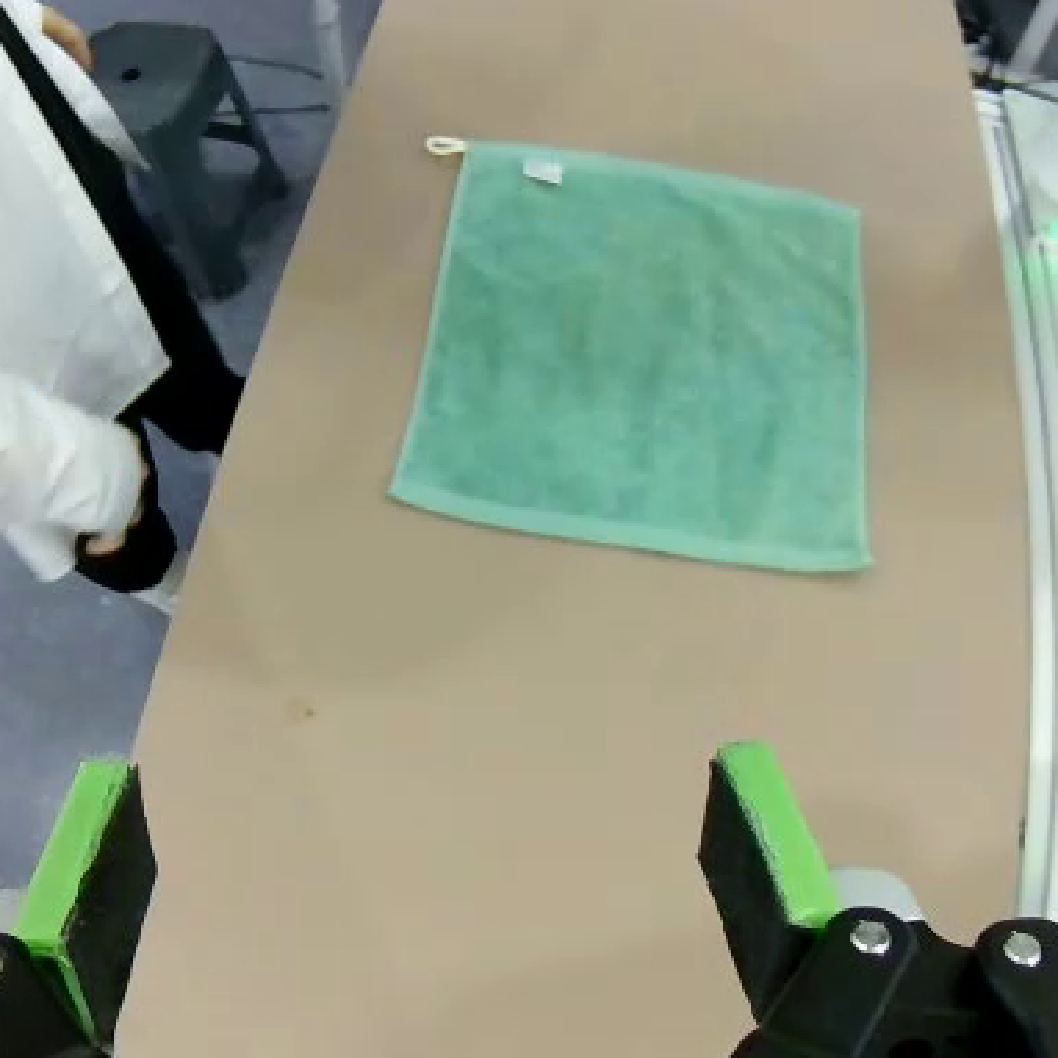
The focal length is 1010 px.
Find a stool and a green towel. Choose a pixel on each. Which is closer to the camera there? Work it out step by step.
Stool: at (167, 81), depth ~ 152.4 cm
Green towel: at (641, 380), depth ~ 72.6 cm
Comparison: 72.6 < 152.4
Closer: green towel
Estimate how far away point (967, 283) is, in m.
0.754
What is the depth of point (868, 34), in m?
0.880
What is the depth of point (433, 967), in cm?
57.1
